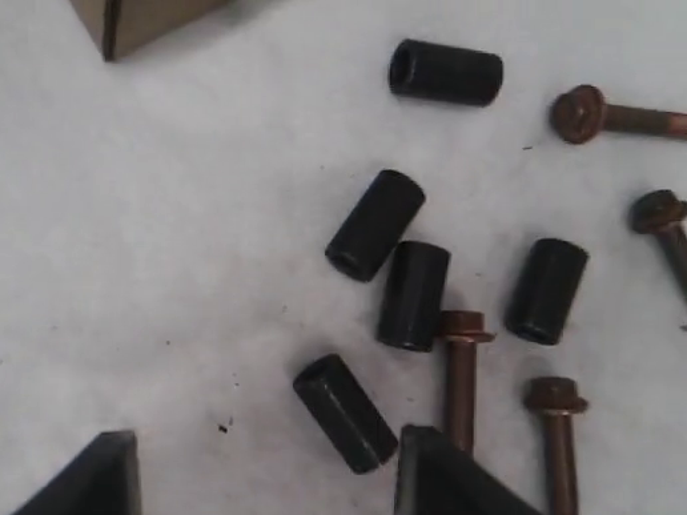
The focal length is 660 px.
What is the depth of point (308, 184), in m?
0.207
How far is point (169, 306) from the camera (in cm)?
19.6
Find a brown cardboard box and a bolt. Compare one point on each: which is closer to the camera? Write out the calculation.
Brown cardboard box: at (120, 25), depth ≈ 17.8 cm
Bolt: at (551, 398), depth ≈ 21.6 cm
Compare the depths: 17.8 < 21.6
Closer: brown cardboard box
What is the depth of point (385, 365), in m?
0.212
